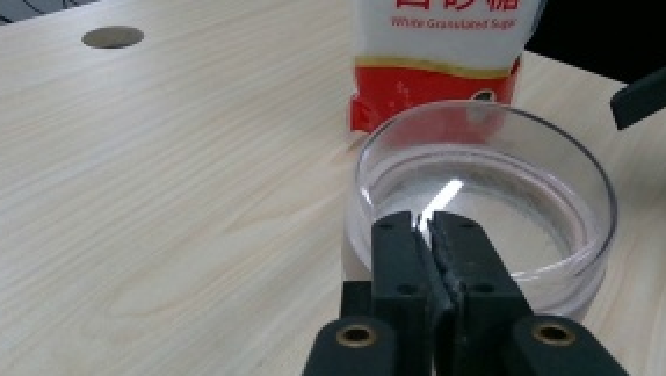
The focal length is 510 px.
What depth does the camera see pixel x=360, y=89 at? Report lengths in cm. 31.6
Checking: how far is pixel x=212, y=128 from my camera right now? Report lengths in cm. 35.3
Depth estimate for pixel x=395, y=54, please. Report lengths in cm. 29.4
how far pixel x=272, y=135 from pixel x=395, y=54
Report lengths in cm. 10.3
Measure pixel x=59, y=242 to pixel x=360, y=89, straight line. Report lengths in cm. 18.5
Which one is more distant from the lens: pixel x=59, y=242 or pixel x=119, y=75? pixel x=119, y=75
